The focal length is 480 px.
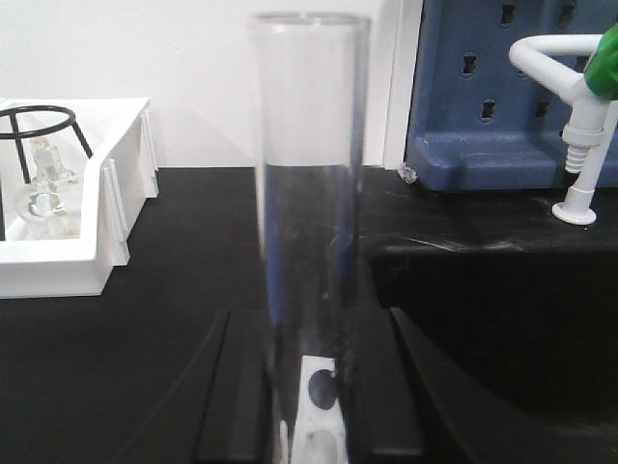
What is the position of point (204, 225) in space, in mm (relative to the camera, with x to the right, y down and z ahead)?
(-115, 7, 521)

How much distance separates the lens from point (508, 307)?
1.700ft

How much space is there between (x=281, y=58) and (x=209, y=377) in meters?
0.06

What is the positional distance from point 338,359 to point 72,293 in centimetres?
38.6

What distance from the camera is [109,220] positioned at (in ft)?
1.36

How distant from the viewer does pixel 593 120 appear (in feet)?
1.03

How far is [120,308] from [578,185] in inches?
18.63

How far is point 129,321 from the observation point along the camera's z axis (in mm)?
392

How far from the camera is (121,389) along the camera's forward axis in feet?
1.10

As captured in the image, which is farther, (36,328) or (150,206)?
(150,206)

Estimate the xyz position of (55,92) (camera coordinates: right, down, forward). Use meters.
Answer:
(-0.315, -0.158, 0.595)

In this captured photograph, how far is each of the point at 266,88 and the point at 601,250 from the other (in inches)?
20.32

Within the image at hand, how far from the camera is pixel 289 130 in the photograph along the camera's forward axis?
8.4 cm

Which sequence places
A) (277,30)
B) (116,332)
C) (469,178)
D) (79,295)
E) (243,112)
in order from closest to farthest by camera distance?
1. (277,30)
2. (116,332)
3. (79,295)
4. (469,178)
5. (243,112)

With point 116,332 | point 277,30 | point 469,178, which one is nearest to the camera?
point 277,30

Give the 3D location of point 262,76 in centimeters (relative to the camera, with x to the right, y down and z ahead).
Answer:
(-0.8, -2.5, 8.2)

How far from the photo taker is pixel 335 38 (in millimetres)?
80

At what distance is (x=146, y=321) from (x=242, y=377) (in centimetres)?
33.1

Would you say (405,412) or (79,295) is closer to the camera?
(405,412)

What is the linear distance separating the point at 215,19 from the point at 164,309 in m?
0.35

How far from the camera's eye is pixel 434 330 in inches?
20.85

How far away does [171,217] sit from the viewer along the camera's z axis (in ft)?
1.76

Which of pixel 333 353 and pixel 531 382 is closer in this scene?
pixel 333 353
